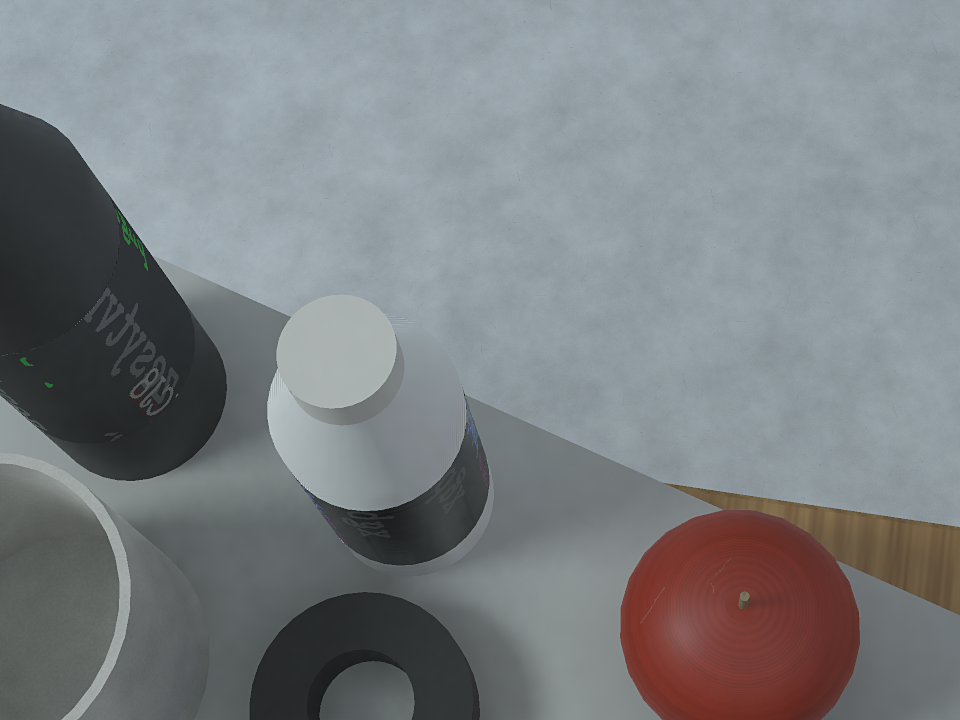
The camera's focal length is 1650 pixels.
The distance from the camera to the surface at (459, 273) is 149.0 centimeters.
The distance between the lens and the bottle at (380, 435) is 41.9 centimeters.
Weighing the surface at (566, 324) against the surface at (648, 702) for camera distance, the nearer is the surface at (648, 702).
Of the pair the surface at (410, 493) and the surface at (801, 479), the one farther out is the surface at (801, 479).
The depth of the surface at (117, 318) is 44.6 centimeters.
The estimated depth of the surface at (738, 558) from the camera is 44.6 centimeters.
